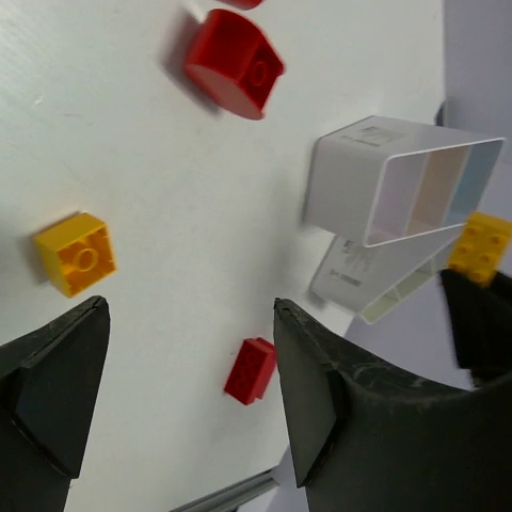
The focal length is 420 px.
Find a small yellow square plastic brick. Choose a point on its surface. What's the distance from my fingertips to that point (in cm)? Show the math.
Where the fingertips would meet: at (190, 307), depth ≈ 14.9 cm
Small yellow square plastic brick: at (75, 250), depth ≈ 21.1 cm
Ahead = object depth − fingertip depth = 21.1 − 14.9 = 6.2 cm
Right of the fingertips ≈ -6.0 cm
Down from the fingertips ≈ -2.2 cm
Distance = √(ahead² + right² + down²) = √(6.2² + (-6.0)² + (-2.2)²) = 8.9 cm
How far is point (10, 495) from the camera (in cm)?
7.9
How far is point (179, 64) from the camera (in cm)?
24.1
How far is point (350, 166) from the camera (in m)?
0.385
